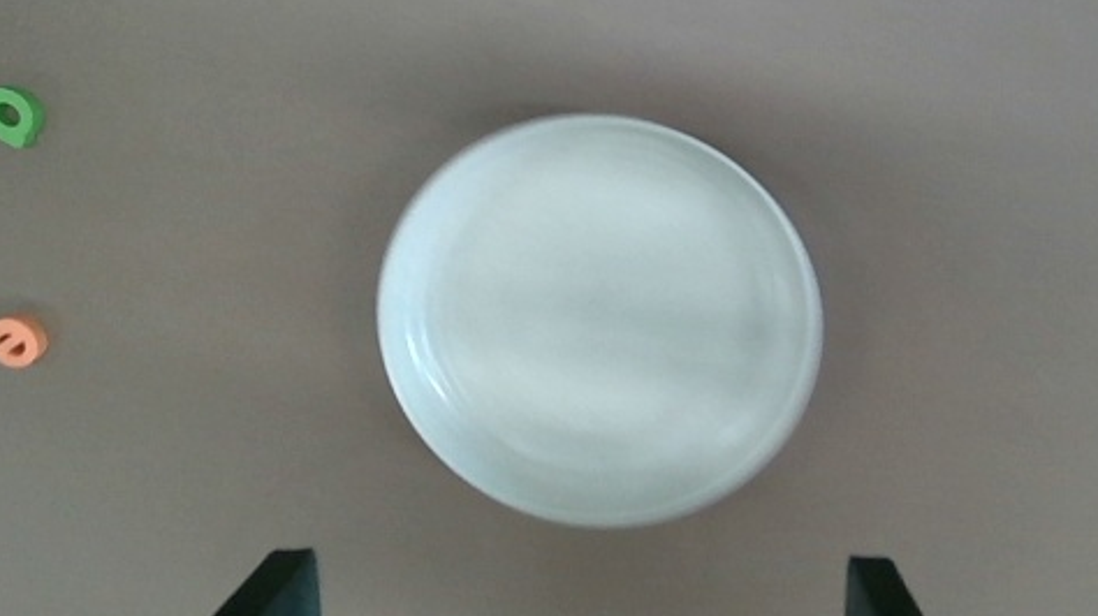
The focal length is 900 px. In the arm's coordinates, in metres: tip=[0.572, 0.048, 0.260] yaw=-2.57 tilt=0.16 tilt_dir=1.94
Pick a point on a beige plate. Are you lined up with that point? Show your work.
Beige plate: pixel (598, 320)
Spot straight below the gripper: (637, 228)
Gap right in the image: about -0.020 m
Gap up in the image: about -0.046 m
Image right, in the arm's axes = (cos(yaw), sin(yaw)) = (cos(-2.57), sin(-2.57)) = (-0.841, -0.541)
Image up, in the arm's axes = (-sin(yaw), cos(yaw)) = (0.541, -0.841)
Move = gap right * image right + gap up * image up = -0.020 * (-0.841, -0.541) + (-0.046) * (0.541, -0.841) = (-0.008, 0.050) m
Goal = tip + move = (0.572, 0.048) + (-0.008, 0.050) = (0.564, 0.098) m
Length of the move = sqrt((-0.008)^2 + 0.050^2) = 0.051 m
Lined up (within 0.02 m)? 0.051 >= 0.02, so no
